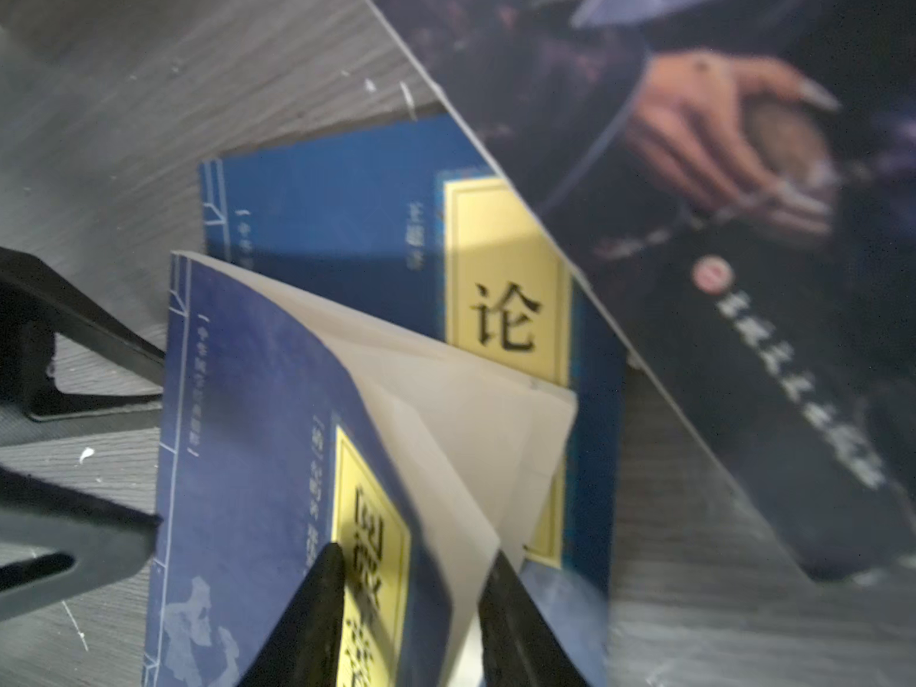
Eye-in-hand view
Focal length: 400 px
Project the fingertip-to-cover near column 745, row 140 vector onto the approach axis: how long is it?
0.011 m

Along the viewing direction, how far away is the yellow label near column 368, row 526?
0.091 m

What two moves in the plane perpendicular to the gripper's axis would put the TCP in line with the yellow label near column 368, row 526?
left 0.011 m, up 0.011 m

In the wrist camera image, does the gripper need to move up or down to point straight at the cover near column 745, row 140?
up

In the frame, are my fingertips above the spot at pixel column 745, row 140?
no

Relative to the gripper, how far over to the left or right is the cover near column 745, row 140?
right 0.055 m

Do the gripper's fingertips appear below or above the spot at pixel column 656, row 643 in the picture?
above

